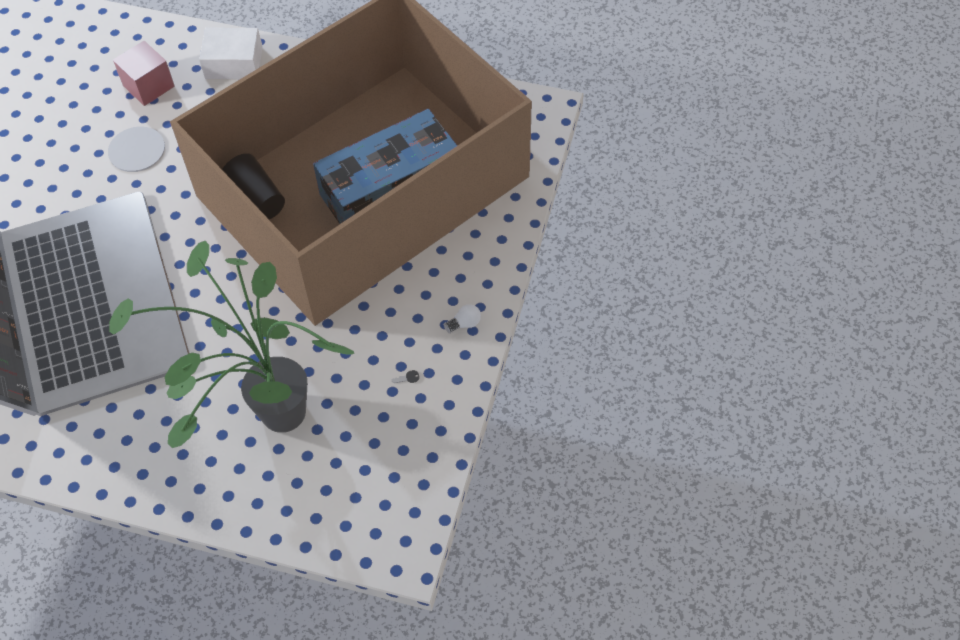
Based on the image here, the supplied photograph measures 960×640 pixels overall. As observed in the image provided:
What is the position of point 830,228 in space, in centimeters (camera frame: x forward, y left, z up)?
(256.8, -73.5, 19.2)

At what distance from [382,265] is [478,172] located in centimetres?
18.9

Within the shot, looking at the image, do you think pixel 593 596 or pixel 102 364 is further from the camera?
pixel 593 596

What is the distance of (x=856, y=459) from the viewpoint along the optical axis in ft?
7.53

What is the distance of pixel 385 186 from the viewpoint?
1.74 m

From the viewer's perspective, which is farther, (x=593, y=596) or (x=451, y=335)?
(x=593, y=596)

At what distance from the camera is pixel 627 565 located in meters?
2.19

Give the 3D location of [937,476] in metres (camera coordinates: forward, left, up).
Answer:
(2.274, -0.849, -0.291)

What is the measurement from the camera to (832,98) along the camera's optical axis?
2752 mm

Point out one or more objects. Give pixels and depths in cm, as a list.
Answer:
- box [379,163]: 175.7 cm
- laptop [77,303]: 172.0 cm

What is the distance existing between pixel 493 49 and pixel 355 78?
3.329 feet

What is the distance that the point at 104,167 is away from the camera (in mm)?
1862

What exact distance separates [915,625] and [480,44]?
1572mm

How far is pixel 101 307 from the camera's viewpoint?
1.72m

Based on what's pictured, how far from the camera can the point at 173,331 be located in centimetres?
169.5

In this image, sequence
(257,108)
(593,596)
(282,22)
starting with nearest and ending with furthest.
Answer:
(257,108) → (593,596) → (282,22)

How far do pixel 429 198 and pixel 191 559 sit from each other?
3.008 feet

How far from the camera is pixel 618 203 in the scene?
2610 mm
